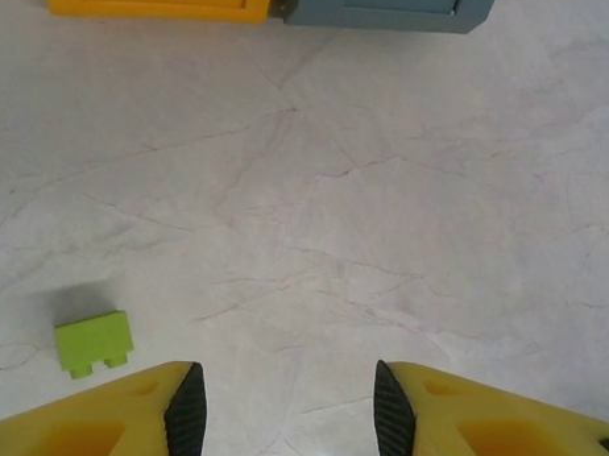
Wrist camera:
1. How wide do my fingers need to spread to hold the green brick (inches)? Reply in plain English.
Roughly 0.8 inches.
